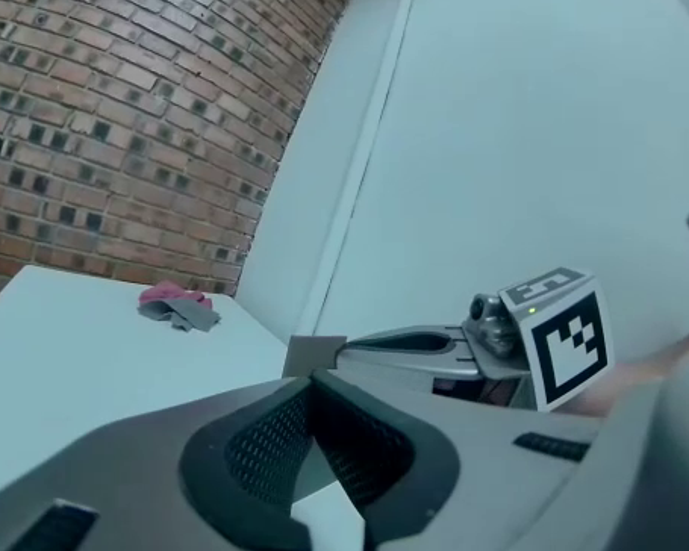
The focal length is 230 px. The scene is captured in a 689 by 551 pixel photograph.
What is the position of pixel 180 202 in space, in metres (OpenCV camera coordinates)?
(-0.487, -0.222, 0.560)

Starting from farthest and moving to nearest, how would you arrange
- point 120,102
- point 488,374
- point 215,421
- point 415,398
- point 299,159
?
point 299,159 → point 120,102 → point 488,374 → point 415,398 → point 215,421

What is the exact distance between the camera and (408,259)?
0.453 meters

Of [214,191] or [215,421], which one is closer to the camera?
[215,421]

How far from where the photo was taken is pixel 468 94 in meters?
0.415

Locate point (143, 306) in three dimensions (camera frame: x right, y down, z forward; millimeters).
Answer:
(-410, 70, 361)

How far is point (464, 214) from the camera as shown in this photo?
404 millimetres

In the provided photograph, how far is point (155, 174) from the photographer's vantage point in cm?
47.8

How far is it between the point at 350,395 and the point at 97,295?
0.575 m

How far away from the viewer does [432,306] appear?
0.411 meters

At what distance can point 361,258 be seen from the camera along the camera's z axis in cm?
51.2

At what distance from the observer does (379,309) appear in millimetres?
468

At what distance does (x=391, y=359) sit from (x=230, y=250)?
73.7 centimetres

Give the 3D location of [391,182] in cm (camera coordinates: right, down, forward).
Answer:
(11.1, -21.1, 49.9)

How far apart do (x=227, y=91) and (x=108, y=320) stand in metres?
0.738

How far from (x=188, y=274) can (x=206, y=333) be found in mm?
335

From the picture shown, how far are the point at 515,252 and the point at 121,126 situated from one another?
93.7 centimetres

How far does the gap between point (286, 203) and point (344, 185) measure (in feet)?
0.831

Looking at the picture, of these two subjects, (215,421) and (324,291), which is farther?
(324,291)

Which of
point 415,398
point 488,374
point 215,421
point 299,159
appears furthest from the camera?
point 299,159

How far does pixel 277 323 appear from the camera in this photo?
2.052 feet

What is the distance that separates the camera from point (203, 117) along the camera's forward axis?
52.4 centimetres

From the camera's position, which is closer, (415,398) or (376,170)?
(415,398)
